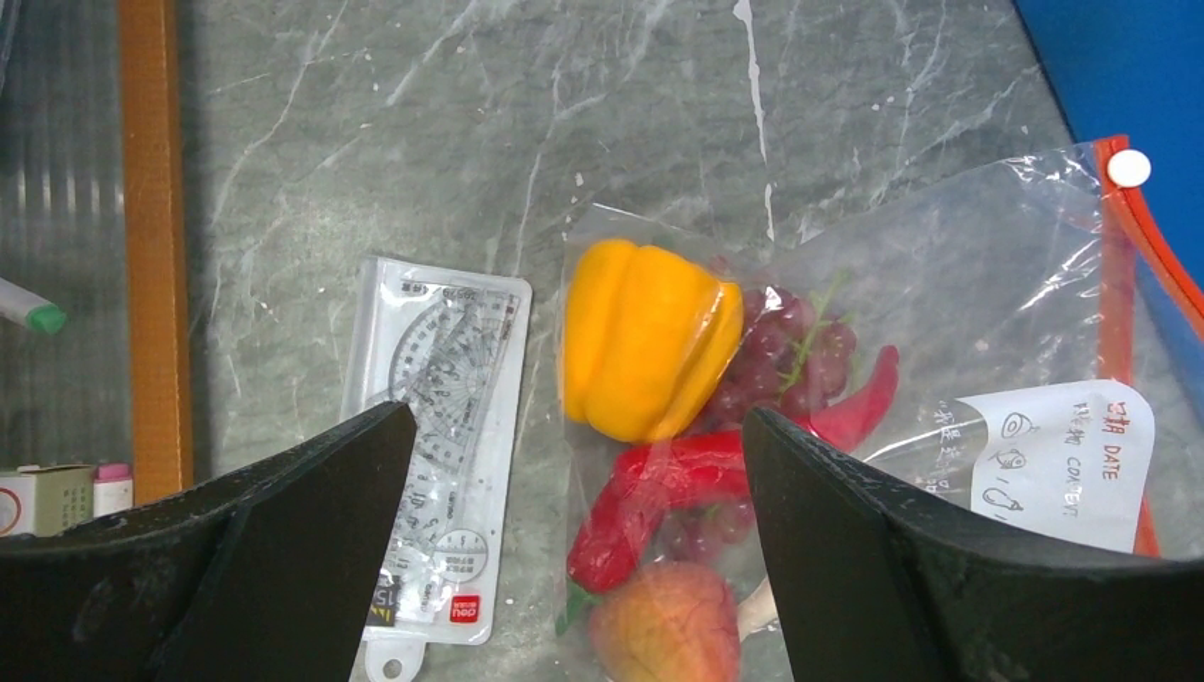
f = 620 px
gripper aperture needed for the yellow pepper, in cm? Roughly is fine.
Around 7 cm.
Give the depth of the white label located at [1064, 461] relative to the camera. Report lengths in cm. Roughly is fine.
Around 22 cm.
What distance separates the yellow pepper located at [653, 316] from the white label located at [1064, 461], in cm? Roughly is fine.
Around 16 cm.
